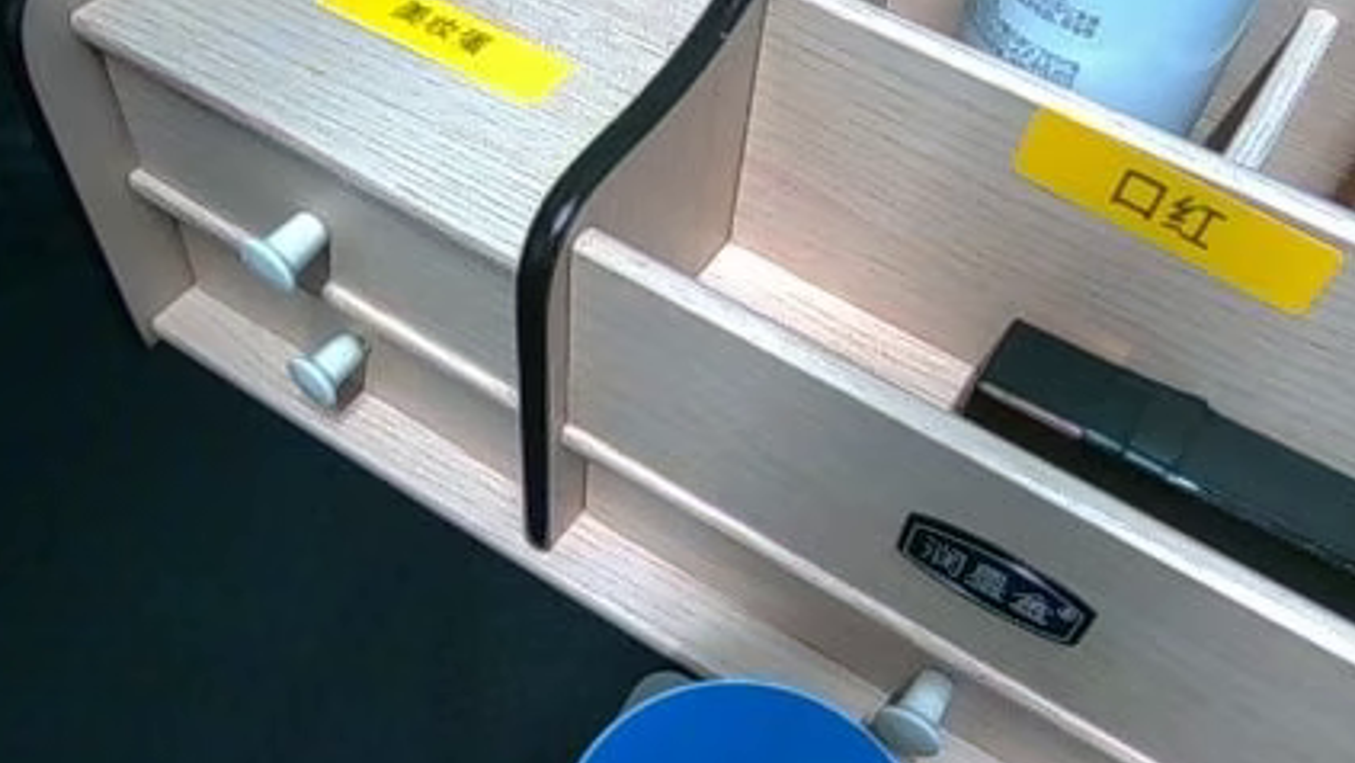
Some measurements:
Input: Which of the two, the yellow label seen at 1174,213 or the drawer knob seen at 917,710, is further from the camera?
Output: The drawer knob.
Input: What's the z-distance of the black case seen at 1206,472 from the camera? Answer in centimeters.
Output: Around 20 centimeters.
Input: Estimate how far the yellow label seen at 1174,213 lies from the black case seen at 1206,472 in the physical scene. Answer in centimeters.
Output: I'd say 4 centimeters.
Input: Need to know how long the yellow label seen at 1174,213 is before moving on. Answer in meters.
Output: It comes to about 0.05 meters.
